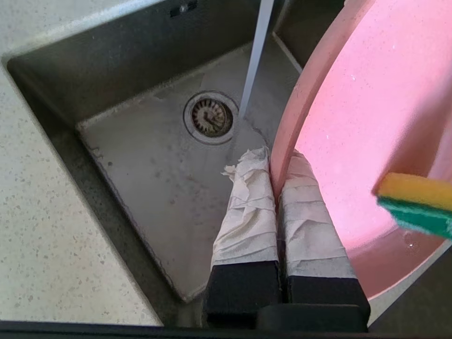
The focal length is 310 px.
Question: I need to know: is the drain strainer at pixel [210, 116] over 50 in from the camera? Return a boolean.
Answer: false

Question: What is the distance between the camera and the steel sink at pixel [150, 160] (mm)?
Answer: around 557 mm

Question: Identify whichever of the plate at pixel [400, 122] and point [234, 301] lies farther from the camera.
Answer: the plate at pixel [400, 122]

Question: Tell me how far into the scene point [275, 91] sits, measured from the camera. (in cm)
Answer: around 65.8 cm

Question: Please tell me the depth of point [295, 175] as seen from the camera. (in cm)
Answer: around 10.9 cm

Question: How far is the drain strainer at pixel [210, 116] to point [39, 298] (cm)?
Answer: around 41.4 cm

